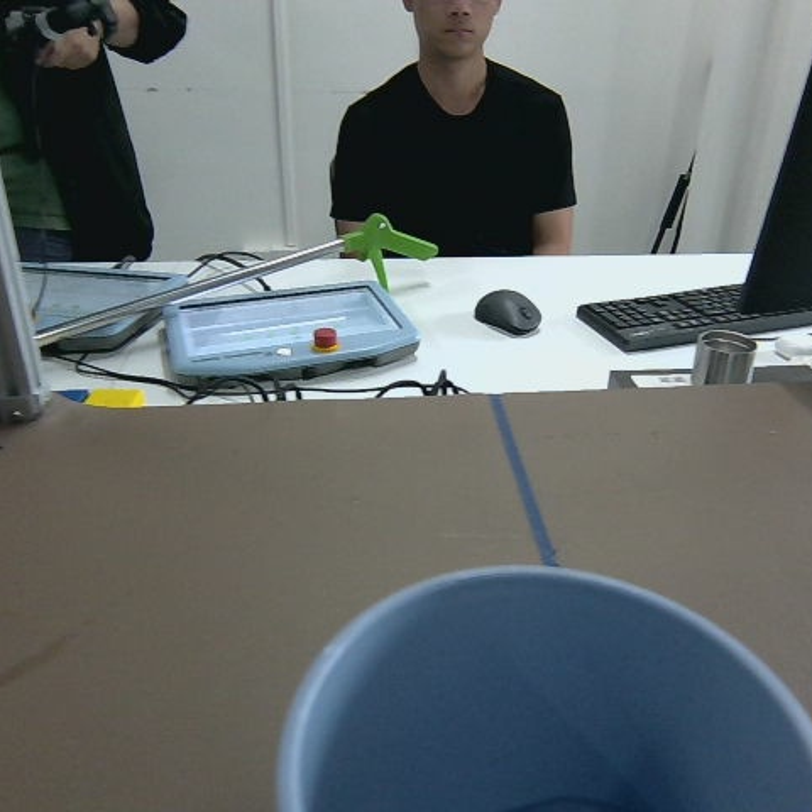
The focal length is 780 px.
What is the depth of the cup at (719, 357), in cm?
72.5
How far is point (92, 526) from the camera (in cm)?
51.5
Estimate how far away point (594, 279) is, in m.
1.272
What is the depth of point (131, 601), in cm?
45.6
